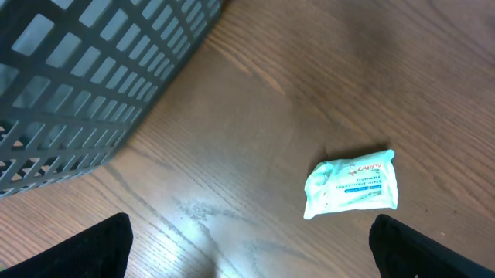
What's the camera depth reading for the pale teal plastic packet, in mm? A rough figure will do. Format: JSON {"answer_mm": 337}
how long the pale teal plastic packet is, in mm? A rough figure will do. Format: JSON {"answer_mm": 120}
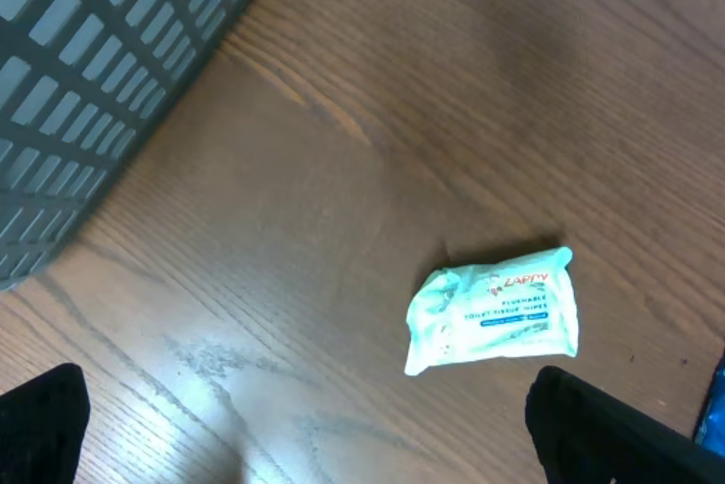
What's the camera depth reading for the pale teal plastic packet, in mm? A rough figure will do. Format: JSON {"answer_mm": 337}
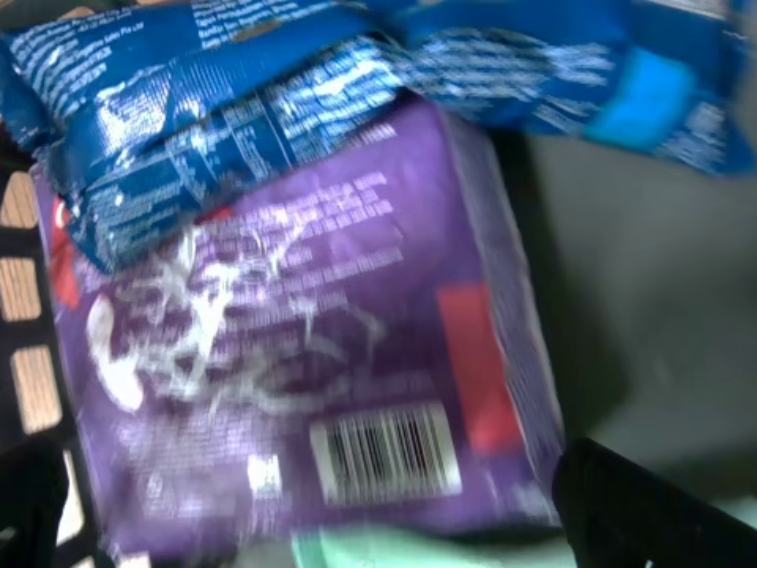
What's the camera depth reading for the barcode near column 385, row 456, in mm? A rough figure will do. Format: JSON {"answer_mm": 117}
